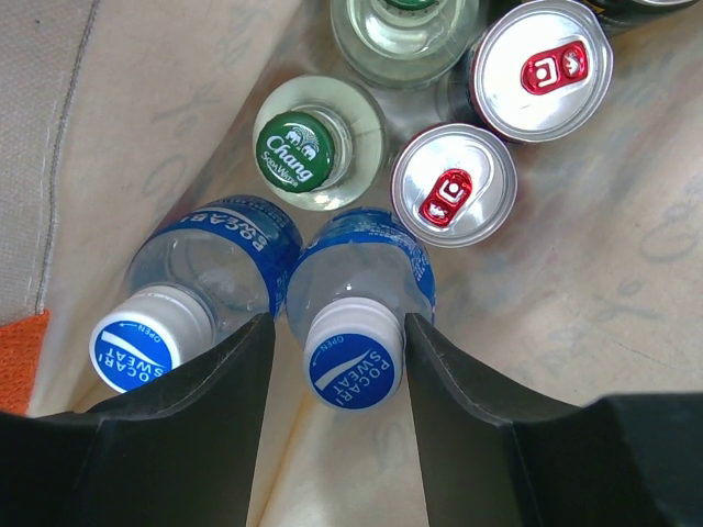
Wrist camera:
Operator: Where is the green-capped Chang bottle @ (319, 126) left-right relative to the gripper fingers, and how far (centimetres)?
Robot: Left 0.5 cm.
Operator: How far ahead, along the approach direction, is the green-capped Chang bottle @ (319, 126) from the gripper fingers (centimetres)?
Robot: 4.5 cm.
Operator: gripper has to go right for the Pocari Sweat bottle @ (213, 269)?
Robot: No.
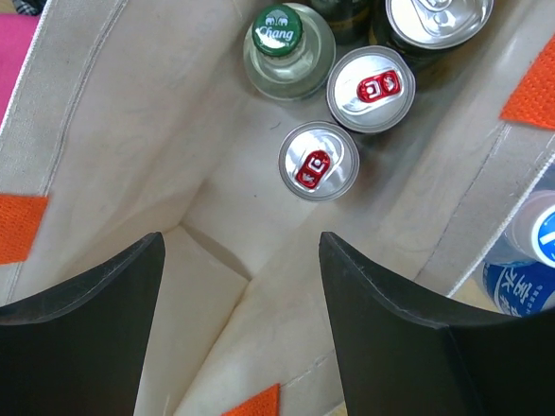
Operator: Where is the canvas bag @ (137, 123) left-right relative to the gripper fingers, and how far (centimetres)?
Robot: Left 6.1 cm.
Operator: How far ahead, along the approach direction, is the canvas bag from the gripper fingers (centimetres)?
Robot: 8.6 cm.
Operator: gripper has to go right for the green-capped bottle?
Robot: Yes.
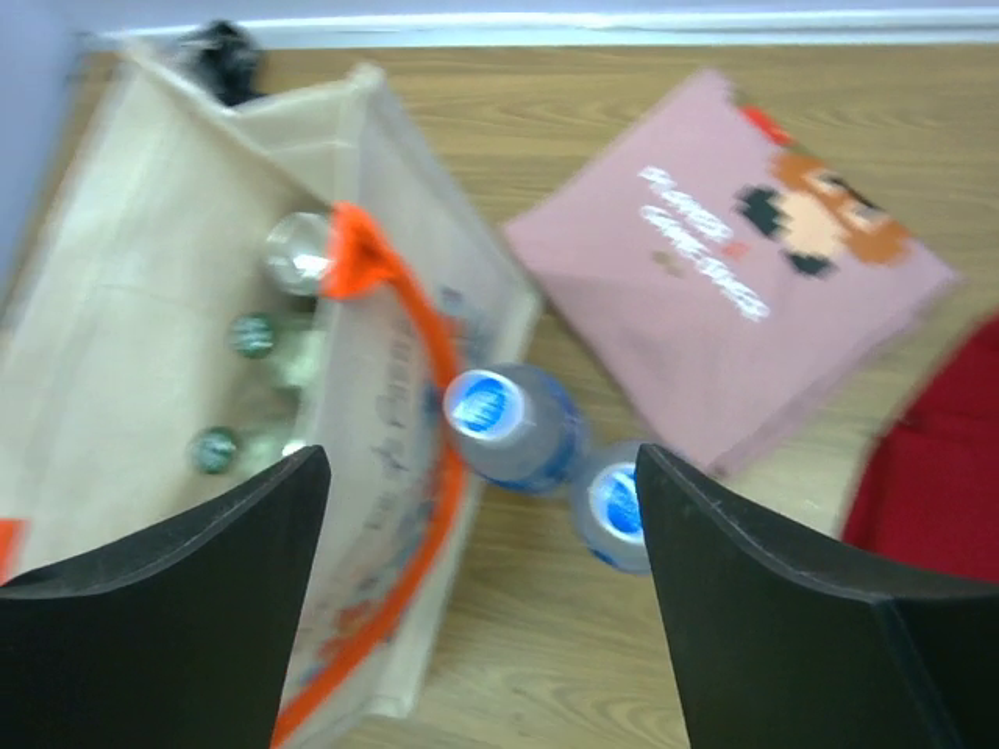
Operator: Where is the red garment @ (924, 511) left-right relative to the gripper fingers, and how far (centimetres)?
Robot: Right 25.9 cm.
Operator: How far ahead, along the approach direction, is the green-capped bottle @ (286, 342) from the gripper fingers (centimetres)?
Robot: 16.5 cm.
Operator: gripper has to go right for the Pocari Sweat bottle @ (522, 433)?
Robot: Yes.
